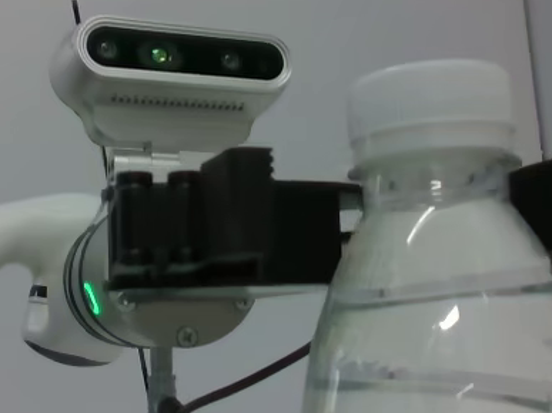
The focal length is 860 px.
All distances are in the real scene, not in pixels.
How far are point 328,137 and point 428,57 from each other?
12.0 centimetres

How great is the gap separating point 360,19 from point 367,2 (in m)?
0.017

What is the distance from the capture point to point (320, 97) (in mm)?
783

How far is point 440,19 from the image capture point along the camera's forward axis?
0.808m

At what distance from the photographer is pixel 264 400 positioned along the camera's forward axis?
2.585 feet

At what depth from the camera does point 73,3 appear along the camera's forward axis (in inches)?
28.71

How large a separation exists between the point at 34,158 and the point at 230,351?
0.795 ft

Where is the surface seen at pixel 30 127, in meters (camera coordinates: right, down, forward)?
(-0.208, -0.067, 0.724)

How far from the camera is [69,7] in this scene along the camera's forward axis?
2.390 feet

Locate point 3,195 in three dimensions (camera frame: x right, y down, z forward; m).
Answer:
(-0.229, -0.009, 0.719)

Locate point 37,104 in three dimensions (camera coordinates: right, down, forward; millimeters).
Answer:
(-202, -87, 725)

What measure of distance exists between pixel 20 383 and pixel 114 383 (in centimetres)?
8.0

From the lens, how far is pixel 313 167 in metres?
0.785

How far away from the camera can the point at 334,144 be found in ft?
2.588

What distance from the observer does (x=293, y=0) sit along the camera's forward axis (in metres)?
0.771

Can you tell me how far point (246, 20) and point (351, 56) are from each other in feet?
0.335

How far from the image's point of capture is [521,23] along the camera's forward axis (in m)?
0.830
